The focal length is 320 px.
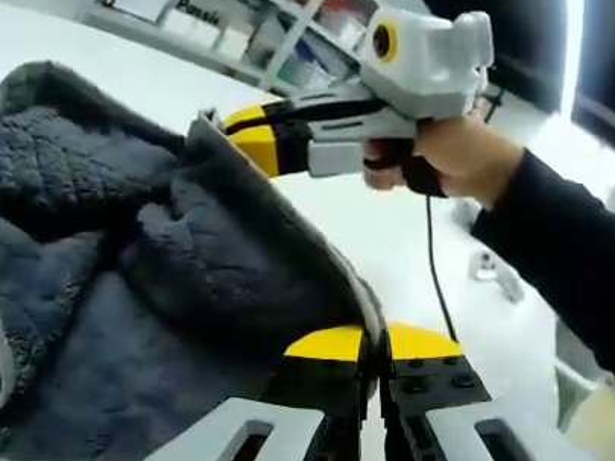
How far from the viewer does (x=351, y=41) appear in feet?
8.586

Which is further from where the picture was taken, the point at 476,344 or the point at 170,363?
the point at 476,344

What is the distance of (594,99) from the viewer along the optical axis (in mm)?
2976

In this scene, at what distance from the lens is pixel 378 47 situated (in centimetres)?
18.6

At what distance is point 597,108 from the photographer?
9.626 ft

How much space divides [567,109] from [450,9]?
2.498 metres

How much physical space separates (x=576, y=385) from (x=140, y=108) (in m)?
0.953

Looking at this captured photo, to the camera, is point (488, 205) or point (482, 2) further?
point (482, 2)

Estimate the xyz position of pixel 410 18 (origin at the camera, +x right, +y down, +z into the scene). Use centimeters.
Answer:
(5.8, -12.8, 15.7)

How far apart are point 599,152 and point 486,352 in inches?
224.54

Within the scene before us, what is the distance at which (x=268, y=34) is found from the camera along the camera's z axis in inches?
104.74

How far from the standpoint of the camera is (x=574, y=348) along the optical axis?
26.10 inches

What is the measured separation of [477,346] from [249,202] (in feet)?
0.988

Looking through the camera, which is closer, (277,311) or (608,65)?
(277,311)

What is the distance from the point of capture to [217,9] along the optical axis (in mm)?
2206

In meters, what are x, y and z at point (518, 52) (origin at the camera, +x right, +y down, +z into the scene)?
(2.988, -2.540, 3.371)

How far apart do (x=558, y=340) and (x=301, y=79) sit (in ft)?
9.430

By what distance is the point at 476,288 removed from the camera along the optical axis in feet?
1.522

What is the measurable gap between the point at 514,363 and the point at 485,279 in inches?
8.66

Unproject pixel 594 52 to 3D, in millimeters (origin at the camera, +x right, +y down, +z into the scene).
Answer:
(3216, -1960, 2121)

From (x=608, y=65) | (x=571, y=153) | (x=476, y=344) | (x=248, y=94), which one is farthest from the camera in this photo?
(x=571, y=153)

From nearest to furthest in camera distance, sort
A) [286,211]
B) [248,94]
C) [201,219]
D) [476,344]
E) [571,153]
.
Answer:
[286,211], [201,219], [476,344], [248,94], [571,153]

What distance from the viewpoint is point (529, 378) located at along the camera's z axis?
0.920 ft
